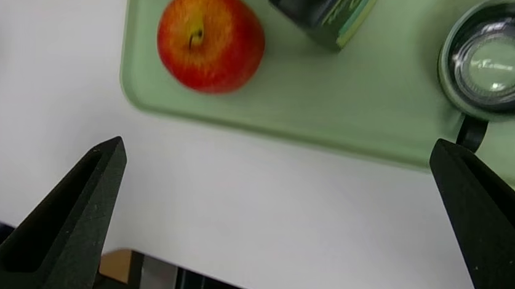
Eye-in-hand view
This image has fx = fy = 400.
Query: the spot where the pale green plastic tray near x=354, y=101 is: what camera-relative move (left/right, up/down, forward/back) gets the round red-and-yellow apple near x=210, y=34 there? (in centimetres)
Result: right by 11.1 cm, down by 4.2 cm, forward by 3.1 cm
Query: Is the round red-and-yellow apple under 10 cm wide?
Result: yes
